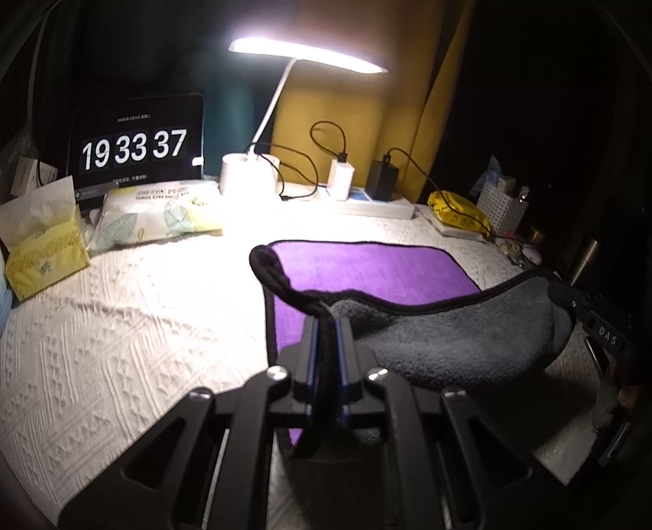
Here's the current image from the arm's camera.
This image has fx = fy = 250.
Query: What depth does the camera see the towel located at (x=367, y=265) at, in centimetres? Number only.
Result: 31
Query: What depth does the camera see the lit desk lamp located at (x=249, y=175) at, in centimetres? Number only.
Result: 34
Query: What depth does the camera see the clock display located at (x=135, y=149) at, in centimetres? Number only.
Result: 27
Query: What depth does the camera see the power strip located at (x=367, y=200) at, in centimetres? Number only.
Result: 43
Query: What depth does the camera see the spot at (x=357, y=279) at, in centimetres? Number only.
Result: 28
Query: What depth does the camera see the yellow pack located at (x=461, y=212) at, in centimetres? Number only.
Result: 39
